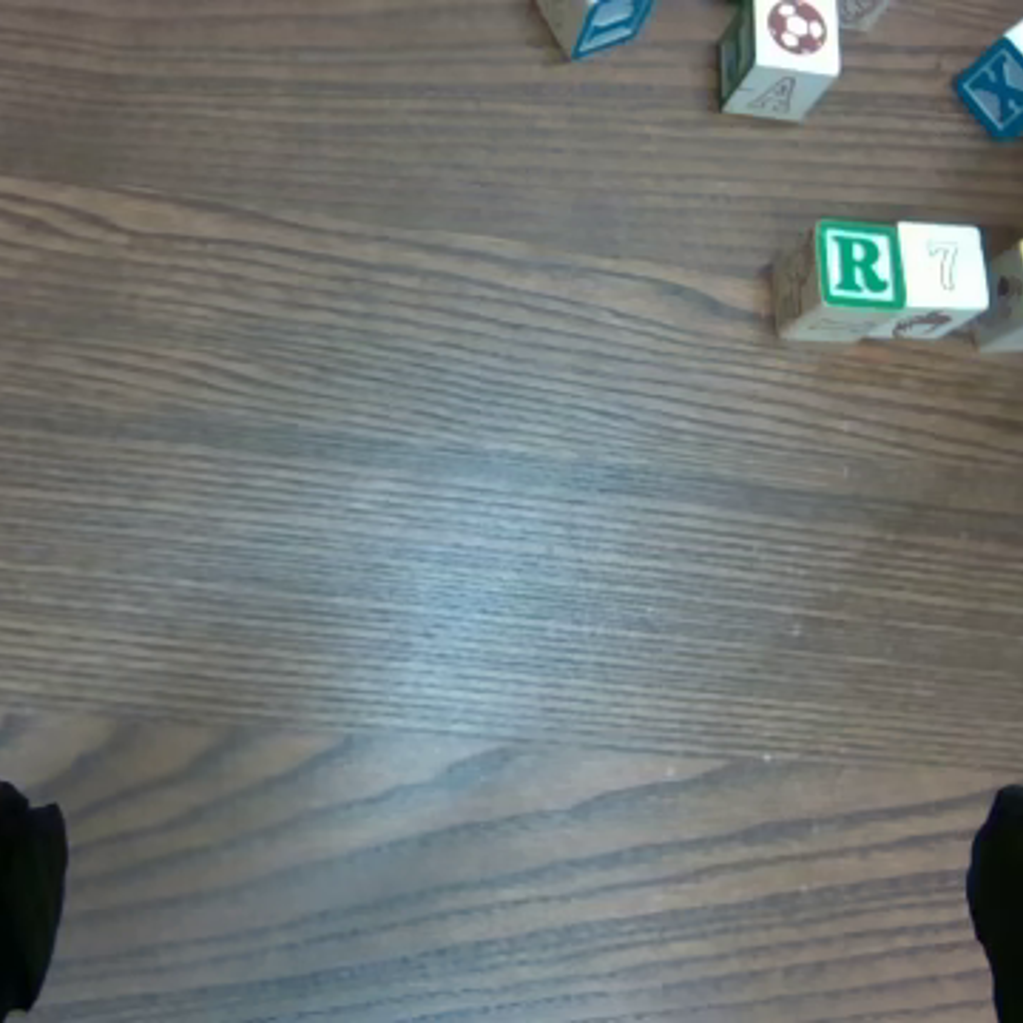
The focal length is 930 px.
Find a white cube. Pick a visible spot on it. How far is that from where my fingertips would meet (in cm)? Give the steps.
Where the fingertips would meet: at (474, 840), depth ≈ 9.5 cm
White cube: at (780, 44), depth ≈ 30.6 cm
Forward = object depth - fingertip depth = 30.6 - 9.5 = 21.1 cm
Right of the fingertips ≈ 10.0 cm
Down from the fingertips ≈ -19.0 cm
Distance = sqrt(forward^2 + right^2 + down^2) = sqrt(21.1^2 + 10.0^2 + (-19.0)^2) = 30.1 cm
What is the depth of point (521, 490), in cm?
29.4
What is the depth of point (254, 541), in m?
0.277
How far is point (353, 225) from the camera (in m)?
0.300
